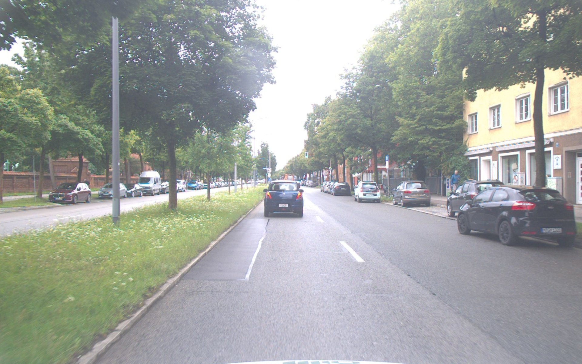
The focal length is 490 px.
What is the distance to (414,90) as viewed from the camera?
38.8 m

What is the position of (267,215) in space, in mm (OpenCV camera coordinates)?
(-1147, 1424, 20035)

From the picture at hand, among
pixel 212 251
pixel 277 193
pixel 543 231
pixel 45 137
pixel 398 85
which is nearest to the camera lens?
pixel 212 251

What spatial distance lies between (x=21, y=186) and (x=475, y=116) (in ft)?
143

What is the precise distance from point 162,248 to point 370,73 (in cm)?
3812

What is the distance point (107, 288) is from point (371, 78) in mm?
38781

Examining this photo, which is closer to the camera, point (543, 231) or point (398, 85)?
point (543, 231)

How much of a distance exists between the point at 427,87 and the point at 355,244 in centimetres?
3574

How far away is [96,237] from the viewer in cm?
979

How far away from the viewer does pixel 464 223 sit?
1471 cm

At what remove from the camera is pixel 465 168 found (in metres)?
36.1

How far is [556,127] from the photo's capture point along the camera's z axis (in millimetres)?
25154

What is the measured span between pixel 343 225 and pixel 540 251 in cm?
707

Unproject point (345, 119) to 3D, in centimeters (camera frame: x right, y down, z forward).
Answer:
(433, -492, 4243)

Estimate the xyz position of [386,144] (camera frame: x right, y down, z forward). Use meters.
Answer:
(8.31, -3.03, 44.76)

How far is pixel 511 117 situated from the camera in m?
29.9

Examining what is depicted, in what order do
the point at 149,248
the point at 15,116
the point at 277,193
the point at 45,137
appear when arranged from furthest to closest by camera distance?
the point at 45,137
the point at 15,116
the point at 277,193
the point at 149,248

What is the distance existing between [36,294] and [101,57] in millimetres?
10461

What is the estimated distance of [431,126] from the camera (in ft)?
123

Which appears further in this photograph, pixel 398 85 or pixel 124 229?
pixel 398 85

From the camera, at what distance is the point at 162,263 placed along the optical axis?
7394mm

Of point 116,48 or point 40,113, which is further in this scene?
point 40,113

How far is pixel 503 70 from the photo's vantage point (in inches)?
620
